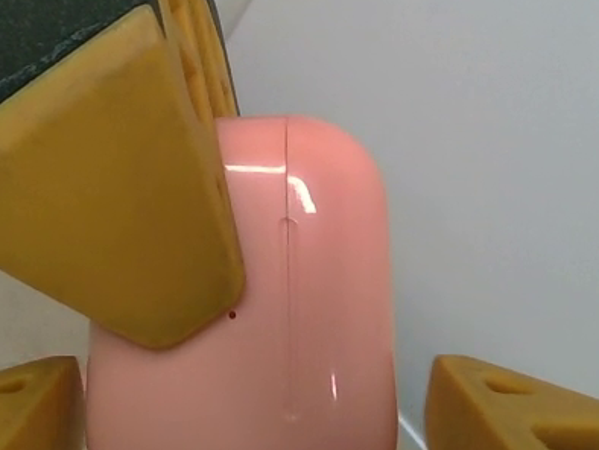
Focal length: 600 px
Prompt: Which of the two, the point at (x=557, y=292) or the salmon-pink charging case at (x=286, y=309), is further from the camera? Reply in plain English.
Response: My answer is the point at (x=557, y=292).

Prompt: Which of the two, the point at (x=231, y=320) or the point at (x=551, y=44), is further from the camera? Reply in plain English.
Response: My answer is the point at (x=551, y=44).

Prompt: Which of the two, the point at (x=496, y=140) or the point at (x=374, y=362), is further from the camera? Reply in plain English.
Response: My answer is the point at (x=496, y=140).

Prompt: how far away is the point at (x=487, y=370) from the camera in this shot
Report lengths in cm. Reply in plain English.
Response: Depth: 9.0 centimeters.

Prompt: What is the depth value of the point at (x=199, y=359) (cm)? Reply in plain English.
Response: About 8.3 centimeters.

Prompt: How far is the salmon-pink charging case at (x=286, y=309) to the point at (x=496, y=140) (cm)? Reply in plain English.
Response: Roughly 51.8 centimeters in a straight line.

